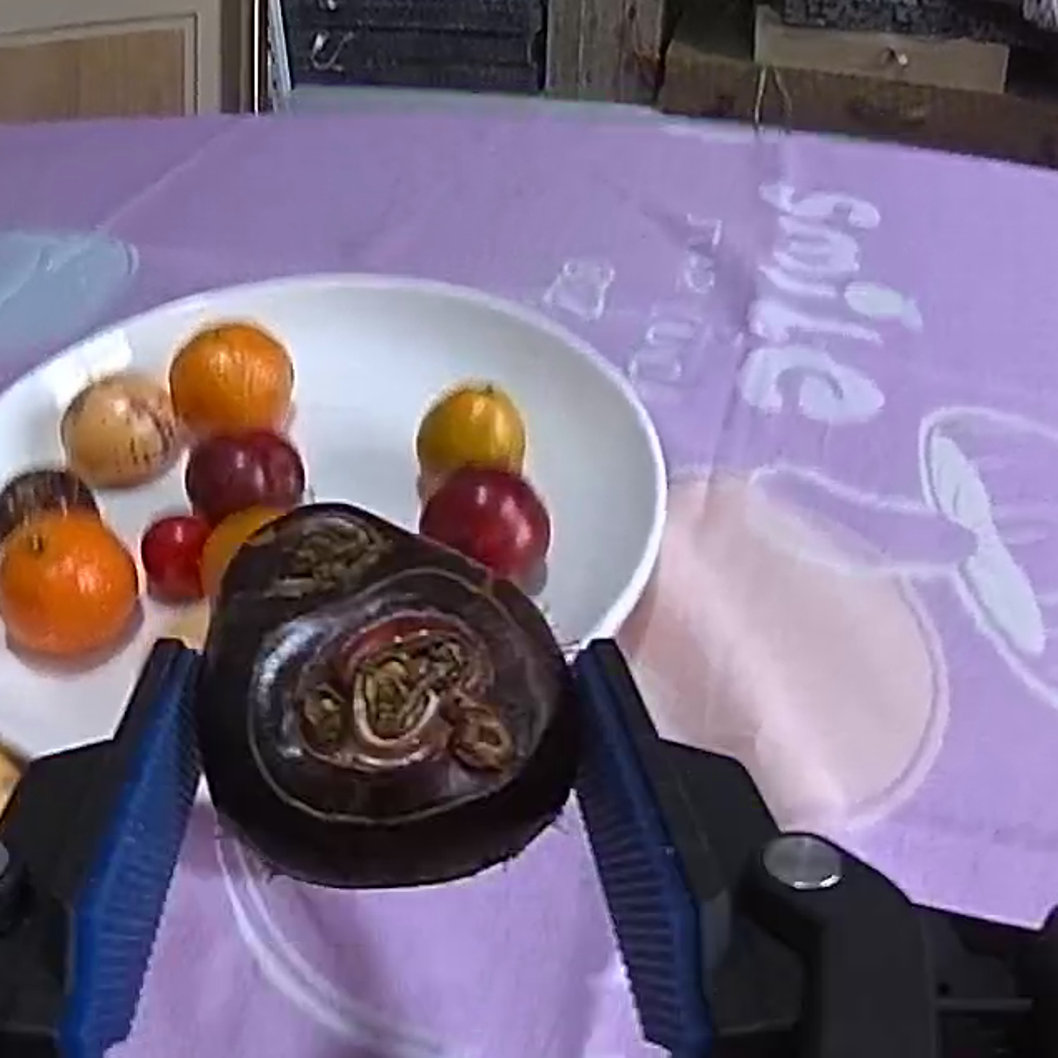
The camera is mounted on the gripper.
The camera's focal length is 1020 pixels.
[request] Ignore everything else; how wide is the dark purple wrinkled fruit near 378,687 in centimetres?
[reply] About 4.2 cm.
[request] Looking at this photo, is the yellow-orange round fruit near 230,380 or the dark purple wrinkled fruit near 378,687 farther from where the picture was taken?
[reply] The yellow-orange round fruit.
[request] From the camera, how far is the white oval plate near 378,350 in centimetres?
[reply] About 42.6 cm.
